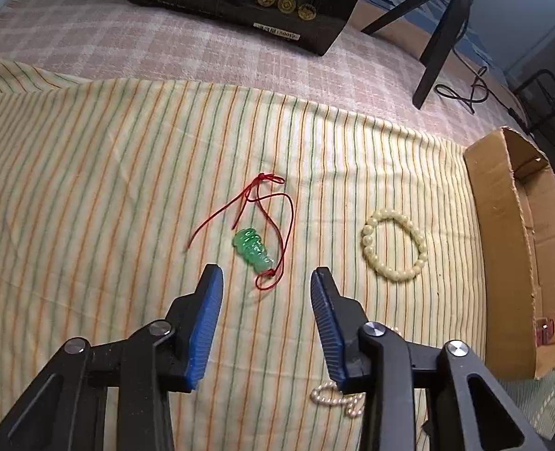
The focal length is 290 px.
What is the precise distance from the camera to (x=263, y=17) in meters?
0.21

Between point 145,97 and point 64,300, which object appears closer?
point 64,300

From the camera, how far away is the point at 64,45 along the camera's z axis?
6.53 inches

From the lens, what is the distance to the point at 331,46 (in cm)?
26.5

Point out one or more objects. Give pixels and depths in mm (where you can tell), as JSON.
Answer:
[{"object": "tripod", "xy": [446, 31], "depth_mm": 218}, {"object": "red cord", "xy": [265, 177]}, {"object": "cardboard box", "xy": [503, 205], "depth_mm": 212}, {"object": "cream bead bracelet", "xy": [395, 245]}]

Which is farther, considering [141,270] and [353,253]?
[353,253]

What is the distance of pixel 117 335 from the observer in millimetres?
134

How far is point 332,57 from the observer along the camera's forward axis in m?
0.26

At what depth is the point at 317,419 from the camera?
154 mm

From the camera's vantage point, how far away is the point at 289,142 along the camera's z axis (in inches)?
8.00

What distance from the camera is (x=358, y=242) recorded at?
0.650ft

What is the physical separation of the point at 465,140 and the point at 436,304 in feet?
0.71

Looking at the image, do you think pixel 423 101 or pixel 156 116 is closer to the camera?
pixel 156 116

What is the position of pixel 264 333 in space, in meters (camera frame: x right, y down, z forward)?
(-0.007, 0.063, 0.161)

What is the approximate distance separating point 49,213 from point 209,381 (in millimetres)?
137

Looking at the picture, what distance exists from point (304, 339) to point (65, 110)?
22.3 cm

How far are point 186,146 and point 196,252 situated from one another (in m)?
0.07

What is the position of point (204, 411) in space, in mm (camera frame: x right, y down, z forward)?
(-40, 108, 137)
